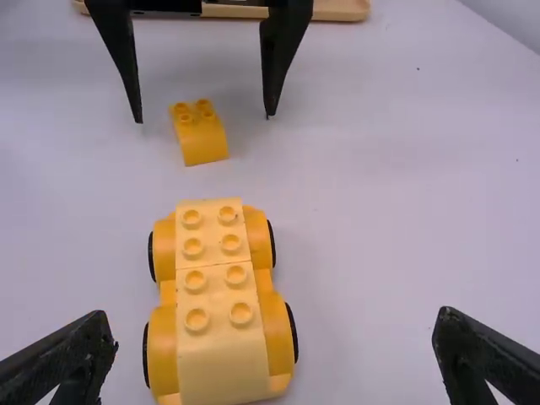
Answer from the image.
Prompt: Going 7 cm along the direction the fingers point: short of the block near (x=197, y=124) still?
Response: Yes

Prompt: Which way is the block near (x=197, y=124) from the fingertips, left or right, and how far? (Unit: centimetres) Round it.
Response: 5 to the left

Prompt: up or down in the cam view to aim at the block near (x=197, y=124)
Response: up

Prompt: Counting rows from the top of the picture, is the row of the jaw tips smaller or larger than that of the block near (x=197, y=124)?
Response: Larger

